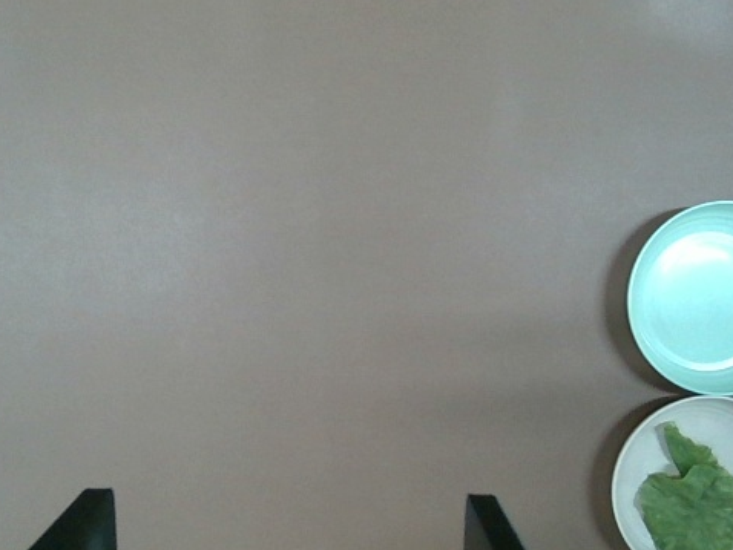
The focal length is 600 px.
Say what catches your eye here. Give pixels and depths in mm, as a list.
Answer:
- lettuce (692, 500): 618 mm
- mint-green plate (723, 297): 638 mm

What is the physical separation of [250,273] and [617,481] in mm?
433

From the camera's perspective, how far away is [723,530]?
619mm

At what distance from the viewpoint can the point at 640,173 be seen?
2.096ft

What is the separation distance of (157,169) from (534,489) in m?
0.514

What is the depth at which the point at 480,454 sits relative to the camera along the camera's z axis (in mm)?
623

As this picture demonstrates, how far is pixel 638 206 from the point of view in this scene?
25.15 inches

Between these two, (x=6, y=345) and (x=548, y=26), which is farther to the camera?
(x=548, y=26)

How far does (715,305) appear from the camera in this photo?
25.07 inches

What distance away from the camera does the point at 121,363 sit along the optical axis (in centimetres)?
59.1

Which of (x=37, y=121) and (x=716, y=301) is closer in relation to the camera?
(x=37, y=121)

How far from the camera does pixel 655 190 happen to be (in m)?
0.640

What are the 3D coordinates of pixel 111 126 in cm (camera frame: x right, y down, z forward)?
(-25.9, -15.1, 59.1)

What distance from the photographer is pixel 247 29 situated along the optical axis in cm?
60.4

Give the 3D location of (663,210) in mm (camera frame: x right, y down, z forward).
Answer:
(309, -67, 641)

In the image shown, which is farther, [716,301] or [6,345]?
[716,301]

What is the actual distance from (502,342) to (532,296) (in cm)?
5.7

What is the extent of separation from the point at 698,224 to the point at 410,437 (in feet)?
1.209
